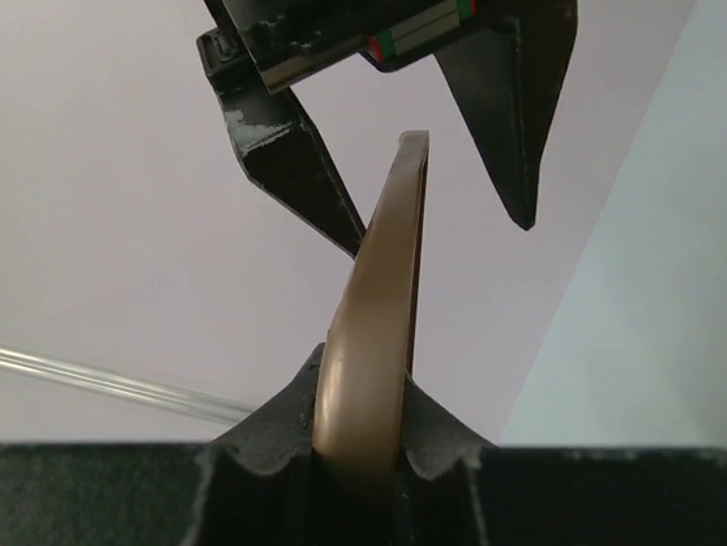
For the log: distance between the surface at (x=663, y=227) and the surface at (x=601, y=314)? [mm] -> They're about 129 mm apart.
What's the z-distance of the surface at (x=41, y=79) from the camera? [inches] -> It's about 27.0 in away.
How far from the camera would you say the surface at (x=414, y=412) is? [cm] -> Somewhere near 9.1 cm.
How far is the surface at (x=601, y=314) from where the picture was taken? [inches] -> I'd say 22.9 in.
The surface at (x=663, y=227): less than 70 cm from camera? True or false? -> True
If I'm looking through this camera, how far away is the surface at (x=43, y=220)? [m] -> It's roughly 0.787 m from the lens.
